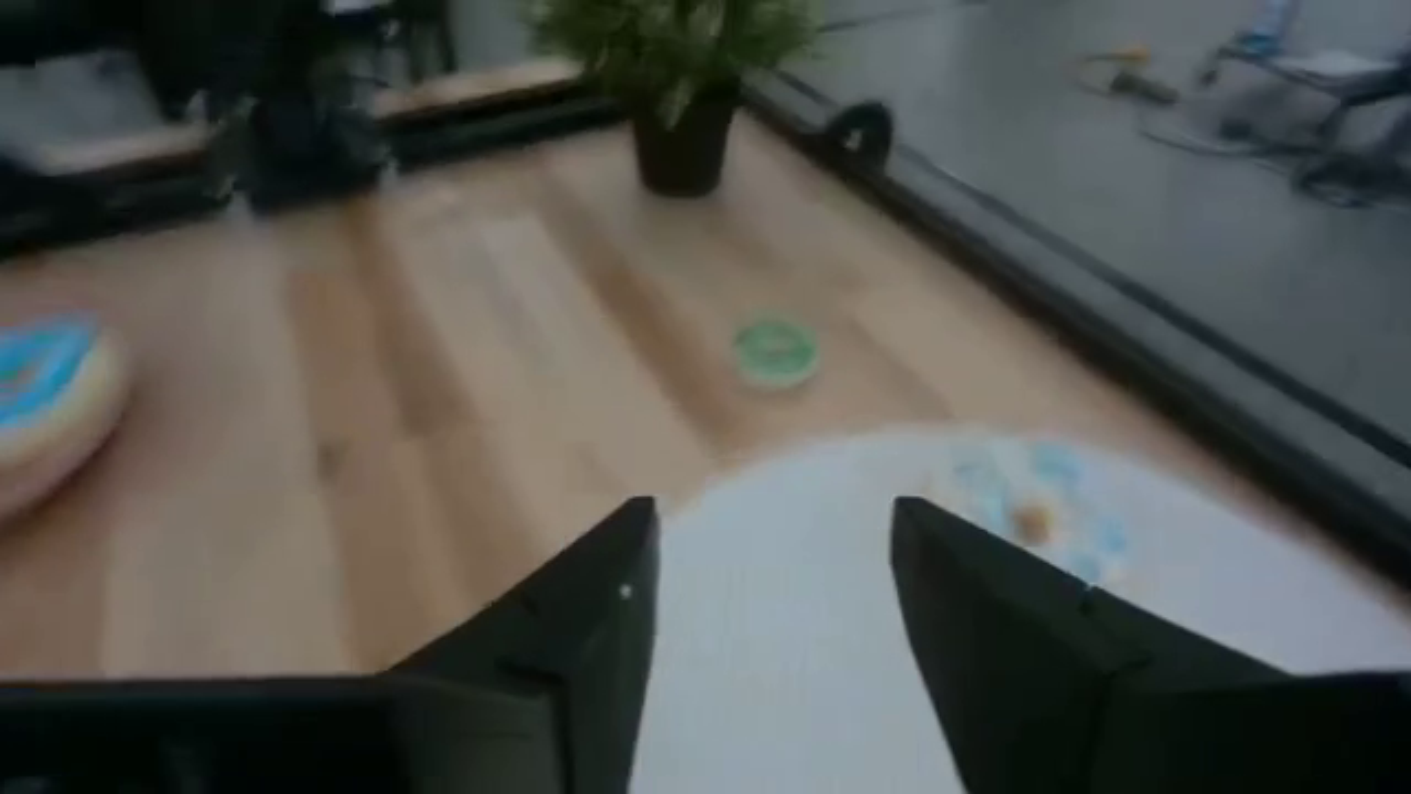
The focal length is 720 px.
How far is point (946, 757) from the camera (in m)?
0.257
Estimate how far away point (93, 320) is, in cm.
43.4
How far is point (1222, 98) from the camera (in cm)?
87.6
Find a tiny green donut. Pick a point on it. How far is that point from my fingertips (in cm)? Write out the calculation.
Where the fingertips would meet: at (779, 521), depth ≈ 10.9 cm
Tiny green donut: at (777, 345), depth ≈ 41.3 cm
Forward = object depth - fingertip depth = 41.3 - 10.9 = 30.4 cm
Right of the fingertips ≈ 2.8 cm
Down from the fingertips ≈ -4.9 cm
Straight-line distance = √(forward² + right² + down²) = √(30.4² + 2.8² + (-4.9)²) = 30.9 cm
